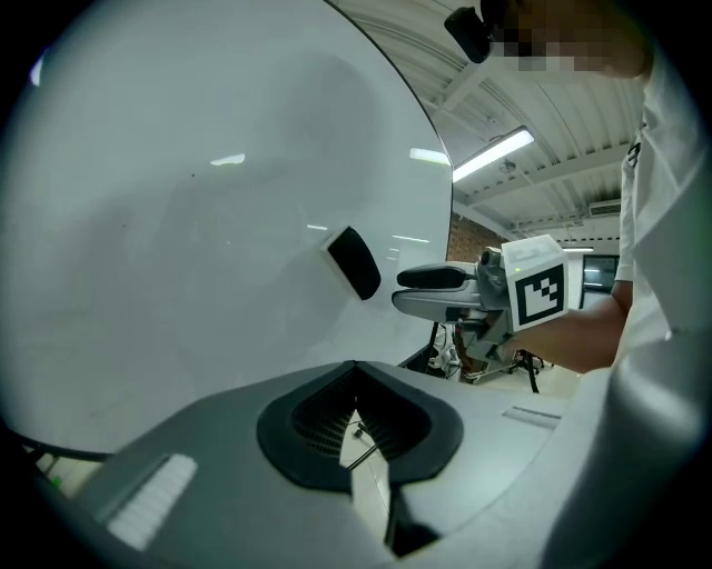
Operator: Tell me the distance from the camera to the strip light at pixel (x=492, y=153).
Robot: 1.217 m
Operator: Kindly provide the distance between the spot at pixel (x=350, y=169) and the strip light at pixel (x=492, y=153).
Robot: 2.117 m
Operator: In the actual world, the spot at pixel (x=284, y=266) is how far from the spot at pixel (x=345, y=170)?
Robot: 0.182 m
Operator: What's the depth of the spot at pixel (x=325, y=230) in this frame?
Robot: 0.235 m
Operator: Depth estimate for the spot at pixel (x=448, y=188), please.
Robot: 0.700 m
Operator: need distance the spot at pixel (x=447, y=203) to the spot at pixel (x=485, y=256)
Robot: 0.691 m
